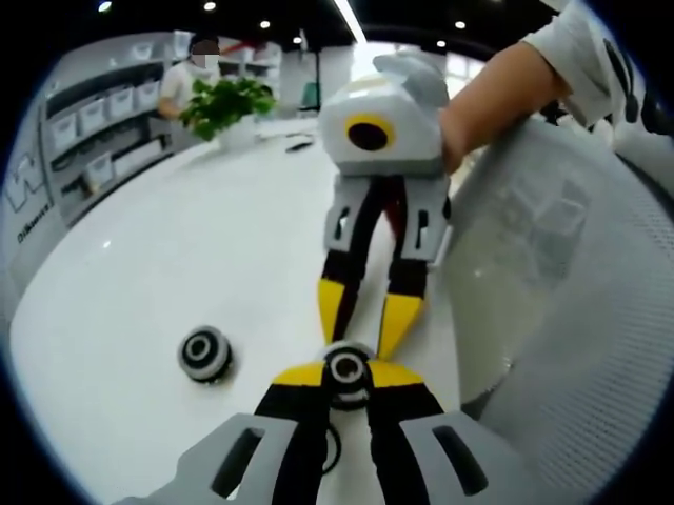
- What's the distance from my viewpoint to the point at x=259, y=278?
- Close to 0.20 metres.
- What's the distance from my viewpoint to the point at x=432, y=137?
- Close to 0.10 metres.
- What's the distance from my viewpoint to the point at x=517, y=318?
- Close to 0.14 metres.
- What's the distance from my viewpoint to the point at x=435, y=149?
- Close to 0.11 metres.
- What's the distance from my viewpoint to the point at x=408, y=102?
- Close to 0.09 metres.
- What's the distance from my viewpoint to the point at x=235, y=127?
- Close to 0.61 metres.
